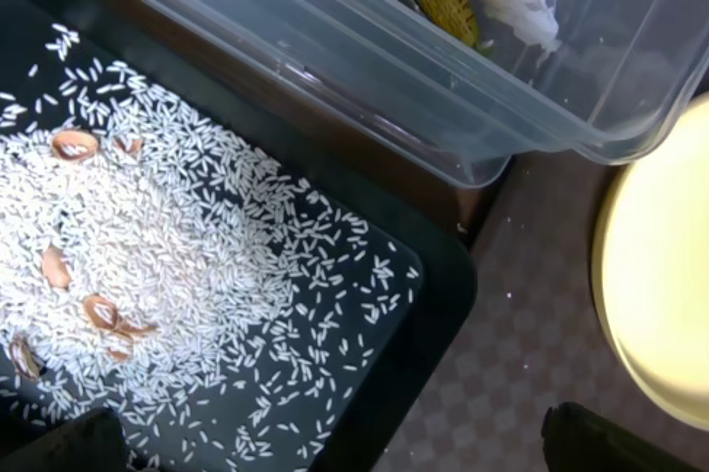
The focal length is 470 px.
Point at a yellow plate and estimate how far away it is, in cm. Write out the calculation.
Position in the image: (695, 227)
Edge pixels: (692, 104), (692, 424)
Span in the image = 424 − 104 = 320 px
Physical span ≈ 18.2 cm
Depth = focal length × physical span ÷ span in the image = 470 × 18.2 ÷ 320 = 26.7 cm
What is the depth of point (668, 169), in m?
0.259
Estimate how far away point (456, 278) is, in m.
0.221
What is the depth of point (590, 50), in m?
0.217
